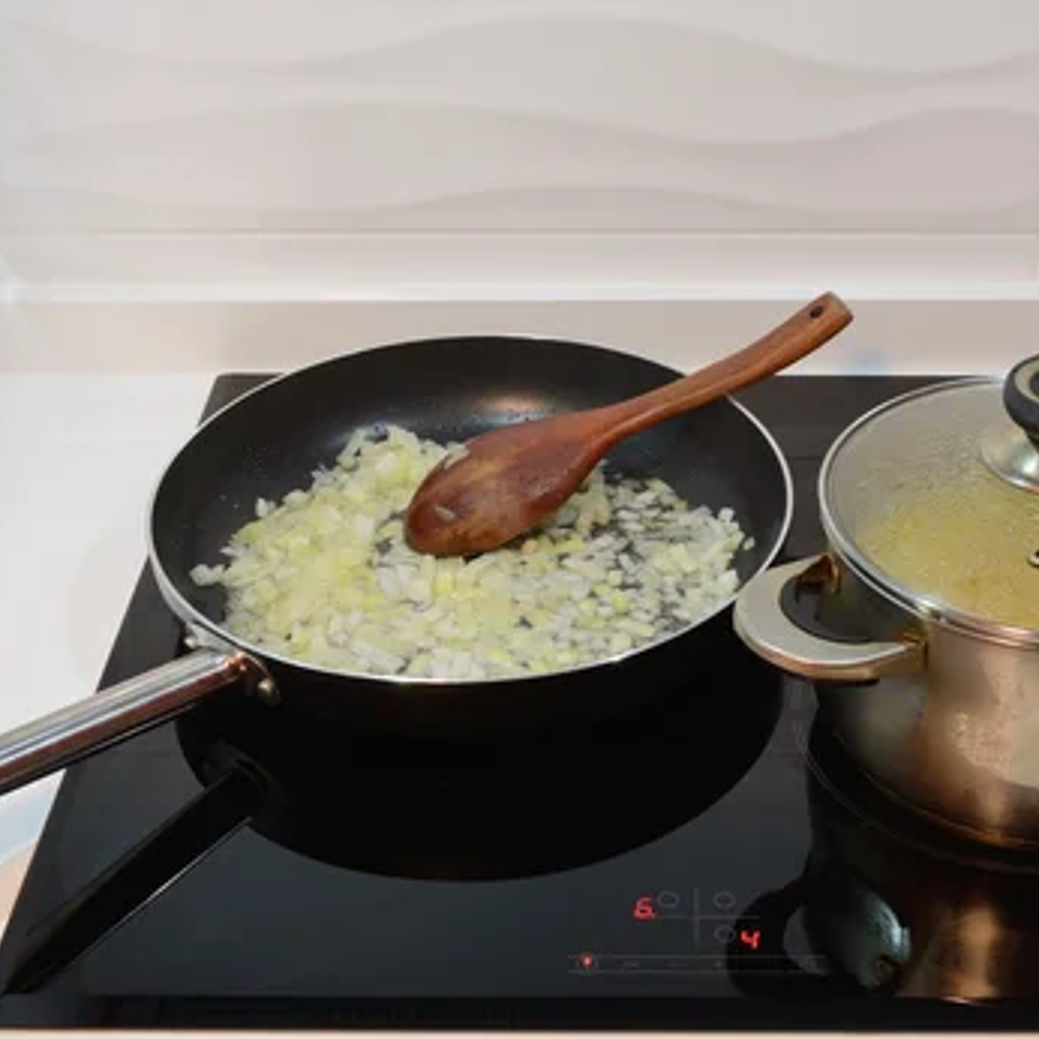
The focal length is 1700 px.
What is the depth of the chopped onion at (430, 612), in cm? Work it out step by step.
Opposite edges: (254, 507), (729, 605)
Real span: about 27.7 cm
Span in the image = sqrt((729 - 254)^2 + (605 - 507)^2) = 485 px
Distance = focal length * real span / span in the image = 1700 * 27.7 / 485 = 97.1 cm
